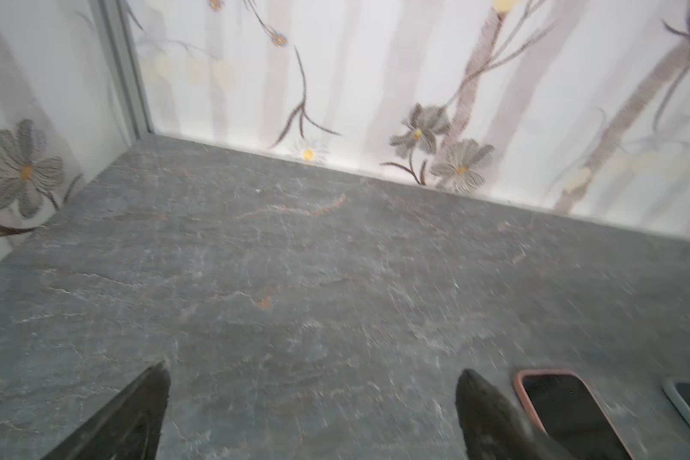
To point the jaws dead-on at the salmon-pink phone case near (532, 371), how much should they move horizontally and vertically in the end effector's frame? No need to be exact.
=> 23 centimetres to the right; 18 centimetres down.
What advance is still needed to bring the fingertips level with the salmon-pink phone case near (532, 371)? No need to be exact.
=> 14 centimetres.
